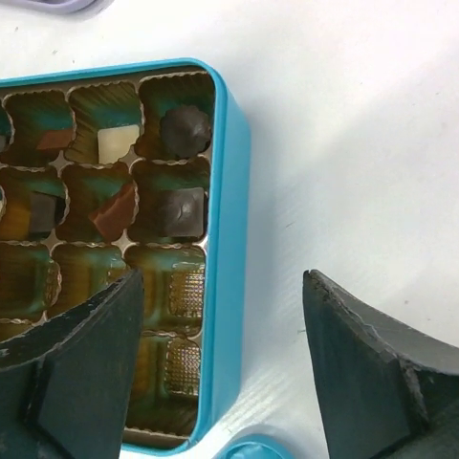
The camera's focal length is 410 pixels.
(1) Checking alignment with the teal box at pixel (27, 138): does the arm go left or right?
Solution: Left.
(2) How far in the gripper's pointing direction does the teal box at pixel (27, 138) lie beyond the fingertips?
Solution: 11.9 cm.
